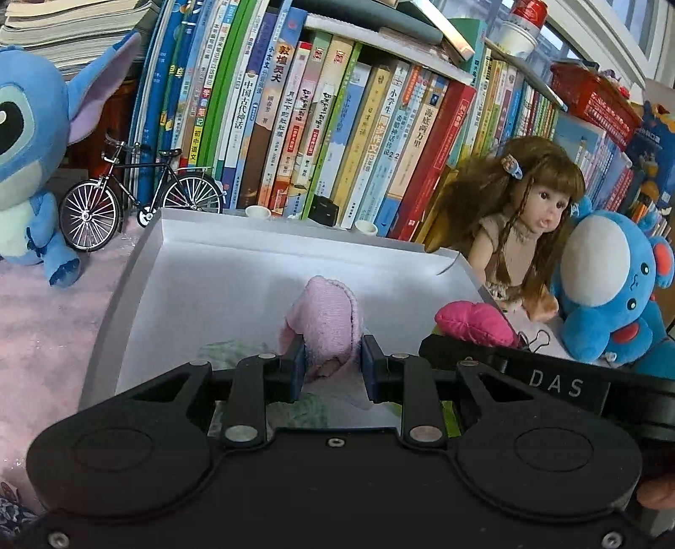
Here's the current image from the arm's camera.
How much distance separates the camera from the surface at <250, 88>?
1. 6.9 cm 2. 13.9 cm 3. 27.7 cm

3. 27.7 cm

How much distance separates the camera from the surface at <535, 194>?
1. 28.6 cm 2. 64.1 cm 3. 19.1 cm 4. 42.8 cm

1. 28.6 cm

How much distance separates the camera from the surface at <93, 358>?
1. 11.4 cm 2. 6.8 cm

1. 11.4 cm

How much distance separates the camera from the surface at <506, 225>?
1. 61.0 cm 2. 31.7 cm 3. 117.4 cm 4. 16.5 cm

2. 31.7 cm

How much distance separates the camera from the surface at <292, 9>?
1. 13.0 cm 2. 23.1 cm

2. 23.1 cm

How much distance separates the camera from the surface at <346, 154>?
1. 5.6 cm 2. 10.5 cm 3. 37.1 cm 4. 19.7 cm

3. 37.1 cm

